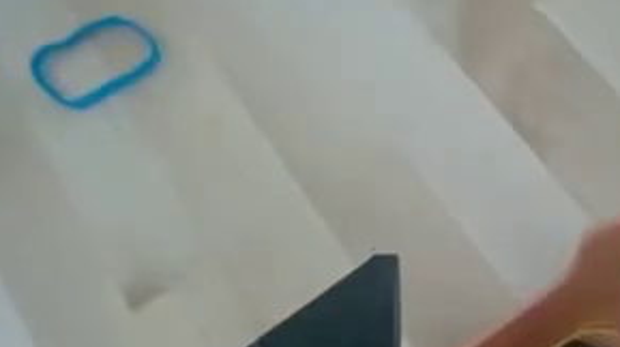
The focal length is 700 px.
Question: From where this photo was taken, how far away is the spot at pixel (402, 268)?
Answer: approx. 301 mm

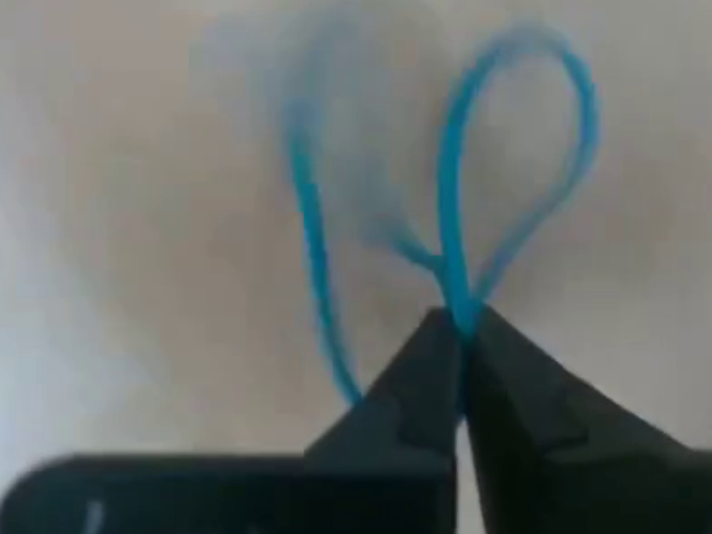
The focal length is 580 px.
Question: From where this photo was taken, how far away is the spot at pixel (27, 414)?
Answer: approx. 128 mm

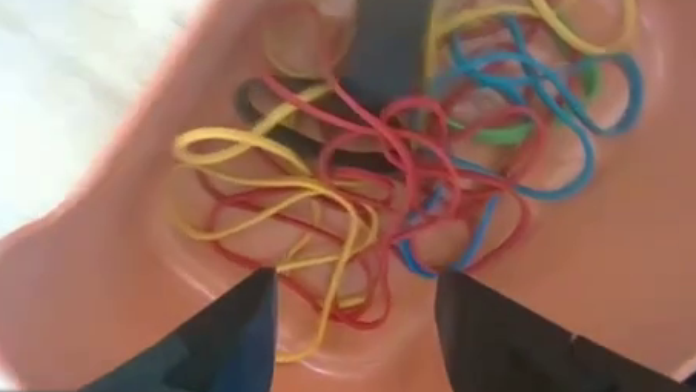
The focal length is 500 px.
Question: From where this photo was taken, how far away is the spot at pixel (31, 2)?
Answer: approx. 167 mm

